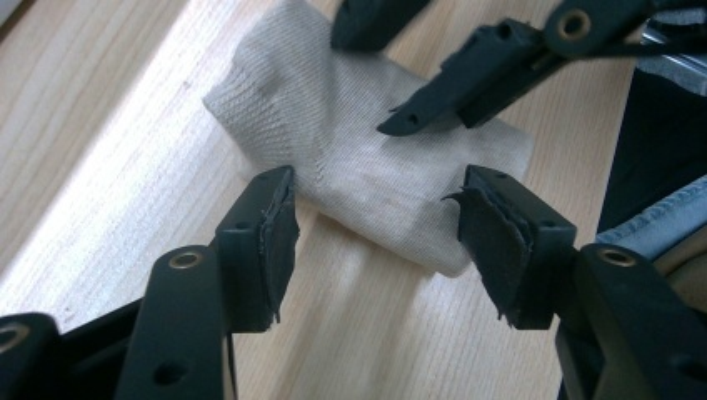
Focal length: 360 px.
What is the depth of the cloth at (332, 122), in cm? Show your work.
Actual size ≈ 6.1 cm
Edges: (233, 63), (450, 192)
Size in the image = sqrt((450 - 233)^2 + (192 - 63)^2) = 252 px
Distance = focal length * actual size / size in the image = 360 * 6.1 / 252 = 8.7 cm
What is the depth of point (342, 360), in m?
0.114
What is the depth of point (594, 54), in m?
0.069
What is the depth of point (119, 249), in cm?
11.3
